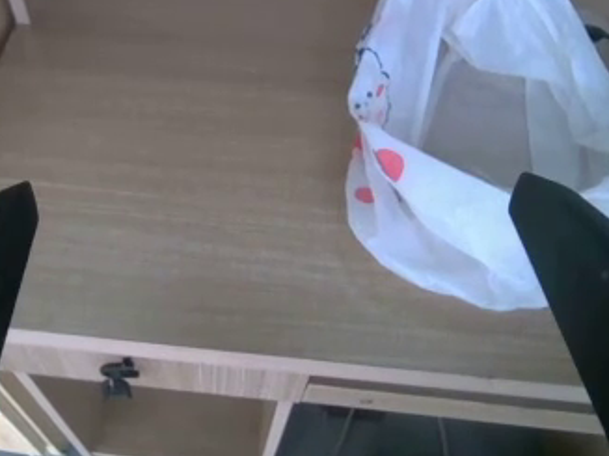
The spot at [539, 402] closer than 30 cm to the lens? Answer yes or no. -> No.
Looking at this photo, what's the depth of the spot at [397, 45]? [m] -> 0.498 m.
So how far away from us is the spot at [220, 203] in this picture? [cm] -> Estimated at 49.0 cm.
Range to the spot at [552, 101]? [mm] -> It's roughly 577 mm from the lens.
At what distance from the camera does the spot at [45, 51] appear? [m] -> Around 0.558 m.
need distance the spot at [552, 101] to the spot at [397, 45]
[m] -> It's about 0.166 m.
